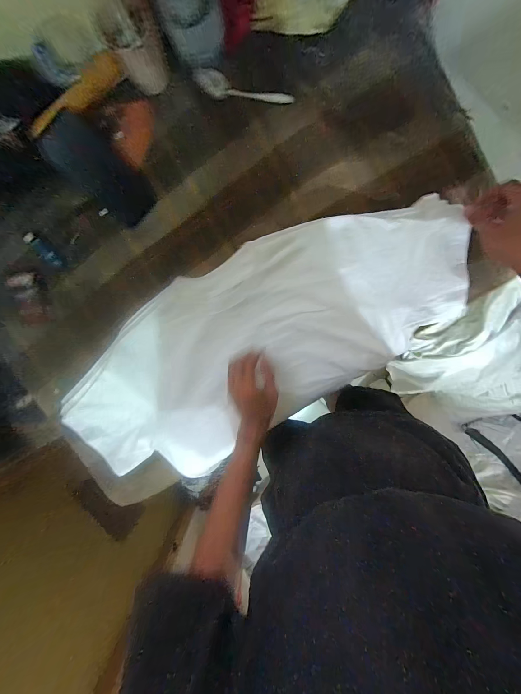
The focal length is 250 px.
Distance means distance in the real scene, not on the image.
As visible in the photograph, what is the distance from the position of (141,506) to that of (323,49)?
3.213 feet

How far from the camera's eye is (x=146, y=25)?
14.64 inches

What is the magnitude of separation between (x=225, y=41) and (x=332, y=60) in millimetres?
186

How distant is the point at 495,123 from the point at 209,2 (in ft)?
1.84

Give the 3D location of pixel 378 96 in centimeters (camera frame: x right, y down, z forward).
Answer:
(21.3, -45.2, 45.4)

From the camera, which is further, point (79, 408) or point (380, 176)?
point (79, 408)

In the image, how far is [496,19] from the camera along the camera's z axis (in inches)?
16.35

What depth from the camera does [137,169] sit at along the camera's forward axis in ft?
1.59

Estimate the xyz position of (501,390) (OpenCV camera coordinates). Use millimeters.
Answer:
(686, 123, 718)

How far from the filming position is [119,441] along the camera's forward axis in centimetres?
55.6

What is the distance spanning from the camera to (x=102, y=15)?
1.143 ft

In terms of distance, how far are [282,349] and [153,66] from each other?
0.52m

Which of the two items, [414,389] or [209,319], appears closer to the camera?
[209,319]

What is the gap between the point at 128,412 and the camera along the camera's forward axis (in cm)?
55.8

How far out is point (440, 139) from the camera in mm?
456

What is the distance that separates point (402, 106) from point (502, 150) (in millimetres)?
249

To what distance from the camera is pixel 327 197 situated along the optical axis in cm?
50.4

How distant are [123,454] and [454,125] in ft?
2.98

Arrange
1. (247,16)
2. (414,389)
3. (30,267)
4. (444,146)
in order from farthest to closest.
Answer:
1. (414,389)
2. (30,267)
3. (444,146)
4. (247,16)

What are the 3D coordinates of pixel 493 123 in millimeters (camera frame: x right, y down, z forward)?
(464, -444, 502)

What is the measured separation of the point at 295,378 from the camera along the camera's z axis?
0.55m

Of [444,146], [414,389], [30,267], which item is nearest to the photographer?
[444,146]

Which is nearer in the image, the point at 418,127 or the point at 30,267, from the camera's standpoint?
the point at 418,127
